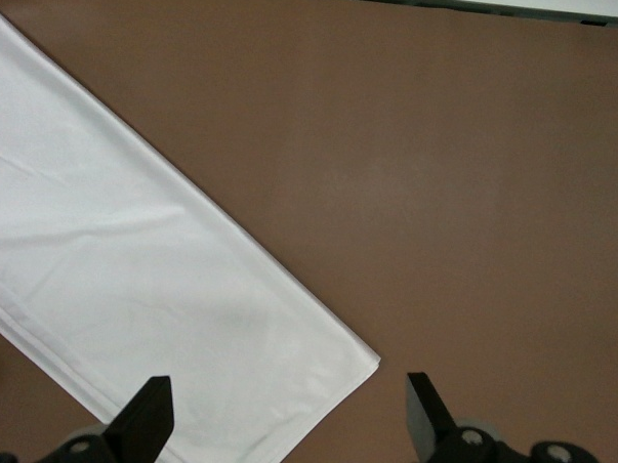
How far off is the point at (x=126, y=152) from the point at (x=71, y=20)? Measure in centimeters. Roughly is fine. Leave out the unit. -> 21
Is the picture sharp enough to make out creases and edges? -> Yes, it is reasonably sharp, and faint creases and clean edges are visible.
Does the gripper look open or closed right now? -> The gripper looks open, with its fingers spread well apart.
how far apart the cloth at (x=141, y=265) and the point at (x=166, y=106)
Measure in centimeters. Roughly is fine. Leave out the unit. -> 24
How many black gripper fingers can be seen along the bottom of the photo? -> Two black gripper fingers can be seen.
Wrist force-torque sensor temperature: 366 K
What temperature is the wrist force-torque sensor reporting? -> The wrist force-torque sensor is reporting 366 K.
